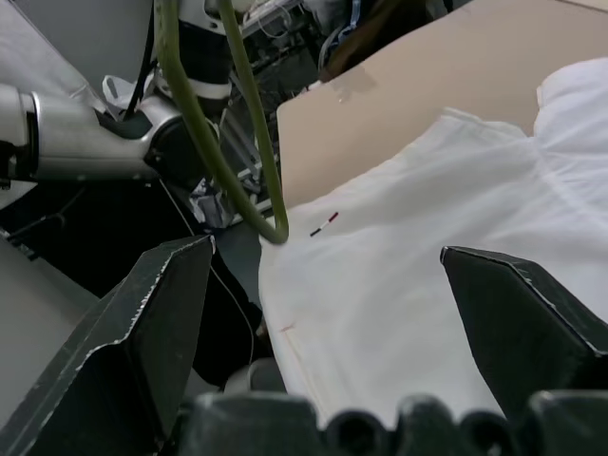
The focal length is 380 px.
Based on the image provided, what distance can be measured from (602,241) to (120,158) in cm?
34.1

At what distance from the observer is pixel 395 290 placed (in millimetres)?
263

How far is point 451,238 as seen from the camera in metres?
0.269

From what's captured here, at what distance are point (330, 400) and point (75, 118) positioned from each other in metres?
0.275

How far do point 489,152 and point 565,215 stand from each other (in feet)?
0.258

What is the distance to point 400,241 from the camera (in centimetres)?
29.3

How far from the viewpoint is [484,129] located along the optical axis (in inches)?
12.54

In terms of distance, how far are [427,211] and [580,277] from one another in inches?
4.56

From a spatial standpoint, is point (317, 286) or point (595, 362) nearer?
point (595, 362)

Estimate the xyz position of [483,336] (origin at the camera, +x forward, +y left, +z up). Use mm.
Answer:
(84, -42, -25)

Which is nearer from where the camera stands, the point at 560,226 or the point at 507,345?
the point at 507,345

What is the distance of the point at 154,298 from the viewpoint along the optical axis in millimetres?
64

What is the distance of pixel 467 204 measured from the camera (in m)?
0.280

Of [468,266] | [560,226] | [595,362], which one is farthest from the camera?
[560,226]

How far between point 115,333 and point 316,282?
253mm

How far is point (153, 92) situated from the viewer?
0.319 m

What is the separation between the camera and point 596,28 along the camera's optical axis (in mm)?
372

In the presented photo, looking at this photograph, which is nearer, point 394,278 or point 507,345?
point 507,345

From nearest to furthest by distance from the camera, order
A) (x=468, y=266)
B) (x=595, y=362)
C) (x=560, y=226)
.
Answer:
1. (x=595, y=362)
2. (x=468, y=266)
3. (x=560, y=226)

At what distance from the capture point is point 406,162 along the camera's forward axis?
1.178 ft

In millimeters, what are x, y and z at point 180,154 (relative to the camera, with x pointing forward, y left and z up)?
(317, 100, 62)

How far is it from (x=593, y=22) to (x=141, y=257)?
50.5 centimetres

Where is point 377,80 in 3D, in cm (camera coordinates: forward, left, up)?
(54.6, -11.6, 21.5)
